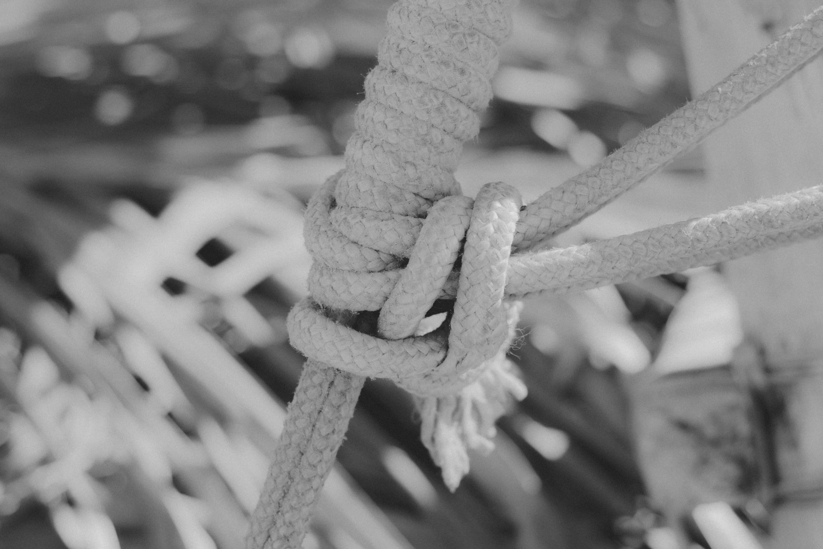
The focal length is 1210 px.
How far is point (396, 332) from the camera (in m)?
0.28
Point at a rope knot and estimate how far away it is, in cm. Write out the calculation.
Position in the image: (404, 300)
Endpoints: (337, 177), (483, 448)
Apparent span = sqrt((483 - 337)^2 + (448 - 177)^2) = 308 px
Physical span: about 7.0 cm
Distance from the camera = focal length * physical span / apparent span = 1210 * 7.0 / 308 = 27.5 cm
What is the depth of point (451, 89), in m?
0.28
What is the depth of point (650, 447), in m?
0.36
